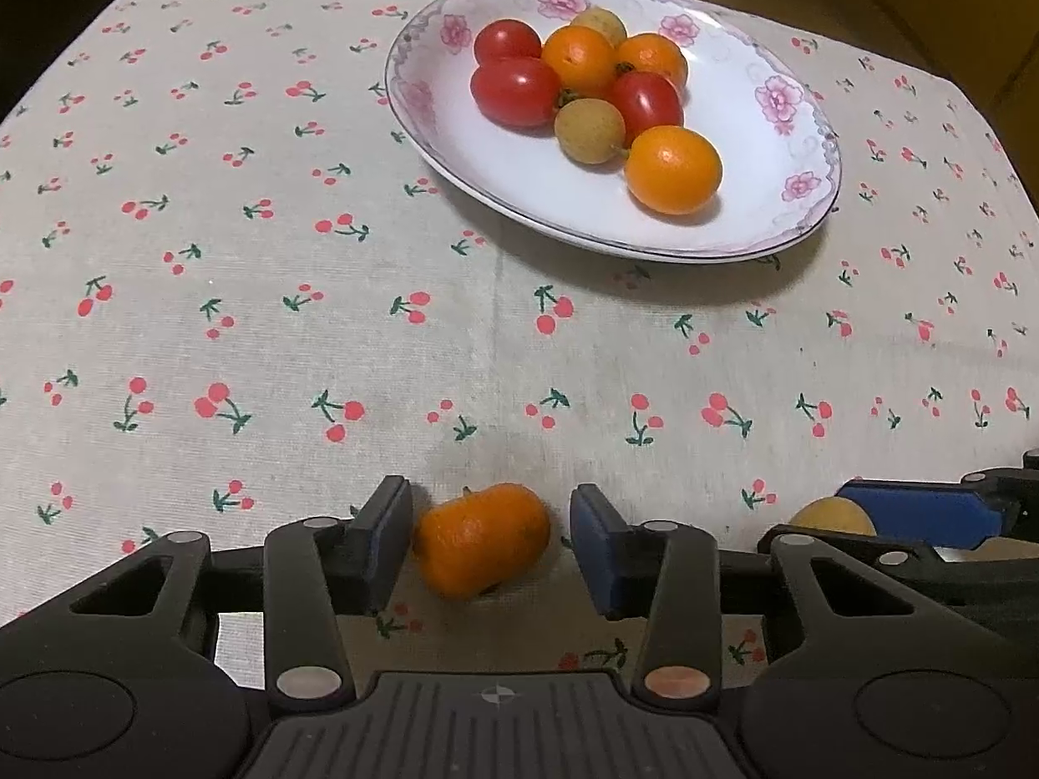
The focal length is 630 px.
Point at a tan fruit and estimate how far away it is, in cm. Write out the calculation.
Pixel: (589, 127)
Edge pixels: (554, 131), (625, 131)
Span in the image = 625 − 554 = 71 px
True span ≈ 2.7 cm
Depth = focal length × true span / span in the image = 630 × 2.7 / 71 = 24.0 cm
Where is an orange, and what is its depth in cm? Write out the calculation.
Pixel: (482, 538)
Edge pixels: (419, 568), (544, 507)
Span in the image = √((544 − 419)² + (568 − 507)²) = 139 px
True span ≈ 3.4 cm
Depth = focal length × true span / span in the image = 630 × 3.4 / 139 = 15.4 cm
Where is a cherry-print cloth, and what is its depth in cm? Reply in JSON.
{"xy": [199, 293], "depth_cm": 19.7}
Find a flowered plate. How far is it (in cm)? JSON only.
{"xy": [770, 131], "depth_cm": 25.3}
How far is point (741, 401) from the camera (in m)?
0.202
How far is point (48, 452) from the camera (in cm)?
16.1
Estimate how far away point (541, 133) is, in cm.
24.6
